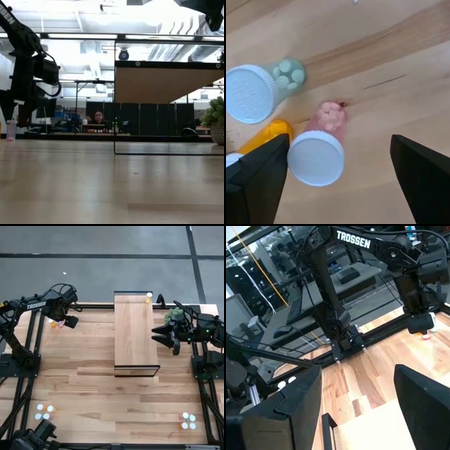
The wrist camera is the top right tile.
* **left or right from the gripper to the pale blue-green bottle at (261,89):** Left
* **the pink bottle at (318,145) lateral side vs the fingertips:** Left
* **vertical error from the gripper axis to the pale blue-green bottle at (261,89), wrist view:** 3.2 cm up
